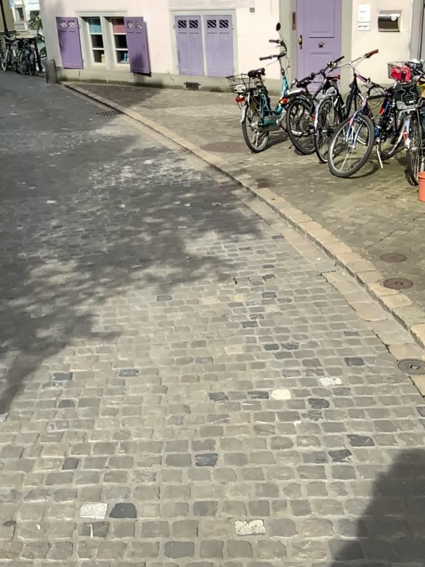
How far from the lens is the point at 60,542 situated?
2.28 metres

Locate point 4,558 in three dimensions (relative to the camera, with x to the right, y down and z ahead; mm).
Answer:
(-662, 878, 2210)

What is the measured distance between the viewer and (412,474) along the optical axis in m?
2.62

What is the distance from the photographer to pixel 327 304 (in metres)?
4.22

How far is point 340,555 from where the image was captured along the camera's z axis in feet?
7.25

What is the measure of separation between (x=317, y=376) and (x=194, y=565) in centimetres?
141

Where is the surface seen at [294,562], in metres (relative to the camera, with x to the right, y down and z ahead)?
(0.26, 0.87, 2.19)

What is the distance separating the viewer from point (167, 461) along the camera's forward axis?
2736 mm

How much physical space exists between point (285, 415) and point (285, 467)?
0.39 m

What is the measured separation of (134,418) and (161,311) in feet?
4.08

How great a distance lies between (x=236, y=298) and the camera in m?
4.38

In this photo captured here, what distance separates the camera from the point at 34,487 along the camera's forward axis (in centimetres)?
258

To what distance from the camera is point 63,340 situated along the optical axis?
3877mm

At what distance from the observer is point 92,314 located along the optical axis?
4215 millimetres

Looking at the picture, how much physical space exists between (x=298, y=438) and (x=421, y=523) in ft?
2.16

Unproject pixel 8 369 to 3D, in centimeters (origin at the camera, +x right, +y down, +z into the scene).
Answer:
(-104, 44, 354)
